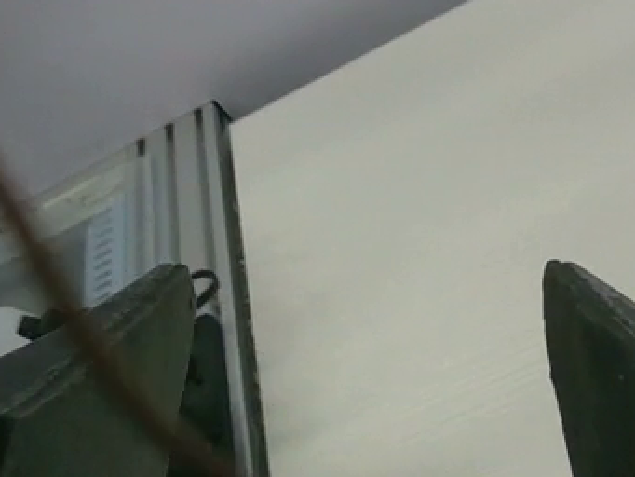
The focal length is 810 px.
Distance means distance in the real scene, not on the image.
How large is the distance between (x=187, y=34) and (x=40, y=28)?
0.109m

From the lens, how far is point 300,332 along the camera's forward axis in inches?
20.41

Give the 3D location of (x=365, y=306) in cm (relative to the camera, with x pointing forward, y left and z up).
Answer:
(50.4, -3.1, -4.2)

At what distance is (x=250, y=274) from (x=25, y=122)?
0.260 metres

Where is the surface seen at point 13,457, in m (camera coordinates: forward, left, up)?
(0.079, 0.028, -0.020)

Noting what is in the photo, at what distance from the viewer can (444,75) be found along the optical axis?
57.1 cm

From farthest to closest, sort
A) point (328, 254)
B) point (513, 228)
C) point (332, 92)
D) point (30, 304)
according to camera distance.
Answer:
point (30, 304) > point (332, 92) > point (328, 254) > point (513, 228)

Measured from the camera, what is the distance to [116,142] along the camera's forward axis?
2.346 ft

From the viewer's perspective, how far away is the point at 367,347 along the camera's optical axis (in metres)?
0.488

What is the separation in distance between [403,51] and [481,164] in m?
0.140

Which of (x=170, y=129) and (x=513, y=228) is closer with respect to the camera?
(x=513, y=228)

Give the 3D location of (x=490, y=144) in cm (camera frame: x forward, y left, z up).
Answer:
(51.9, -11.4, 6.2)

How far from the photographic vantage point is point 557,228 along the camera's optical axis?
0.463m

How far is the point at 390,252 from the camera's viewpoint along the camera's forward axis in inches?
20.28

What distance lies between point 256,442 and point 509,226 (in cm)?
20.0

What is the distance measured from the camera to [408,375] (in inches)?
18.29

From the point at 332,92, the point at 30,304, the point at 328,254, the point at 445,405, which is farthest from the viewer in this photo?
the point at 30,304

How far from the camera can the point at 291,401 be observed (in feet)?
1.629

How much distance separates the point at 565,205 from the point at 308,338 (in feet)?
0.585

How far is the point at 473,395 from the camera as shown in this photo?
0.438m

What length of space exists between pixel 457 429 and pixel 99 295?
1.037 ft

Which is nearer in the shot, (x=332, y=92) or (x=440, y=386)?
(x=440, y=386)

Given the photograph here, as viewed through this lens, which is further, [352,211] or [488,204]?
[352,211]
